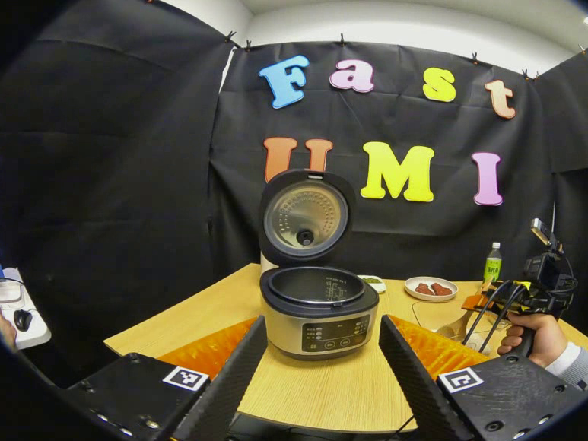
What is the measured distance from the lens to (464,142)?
0.89m

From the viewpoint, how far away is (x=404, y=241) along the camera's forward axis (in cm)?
100.7

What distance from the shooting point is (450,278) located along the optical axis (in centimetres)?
95.2

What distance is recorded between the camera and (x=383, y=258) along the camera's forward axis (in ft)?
3.38

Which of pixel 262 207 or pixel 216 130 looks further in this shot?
pixel 216 130

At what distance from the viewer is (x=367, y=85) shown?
0.96 m

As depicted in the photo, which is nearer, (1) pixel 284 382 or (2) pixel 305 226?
(1) pixel 284 382

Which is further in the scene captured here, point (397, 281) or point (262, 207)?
point (397, 281)

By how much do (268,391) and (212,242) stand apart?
2.982ft

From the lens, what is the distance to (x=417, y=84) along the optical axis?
2.970ft

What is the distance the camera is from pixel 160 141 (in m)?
0.82

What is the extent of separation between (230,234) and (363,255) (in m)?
0.62

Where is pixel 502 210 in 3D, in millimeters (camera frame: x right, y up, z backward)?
(978, 53, -832)

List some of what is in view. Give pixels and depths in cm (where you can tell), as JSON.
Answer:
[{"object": "side desk", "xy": [11, 312]}, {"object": "rice cooker", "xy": [315, 316], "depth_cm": 34.1}]

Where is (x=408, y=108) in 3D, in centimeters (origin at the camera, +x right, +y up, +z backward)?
(52.6, 61.8, -94.5)

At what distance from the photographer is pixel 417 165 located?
977 millimetres

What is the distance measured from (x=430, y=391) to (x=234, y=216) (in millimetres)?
1094

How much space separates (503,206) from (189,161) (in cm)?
147.3
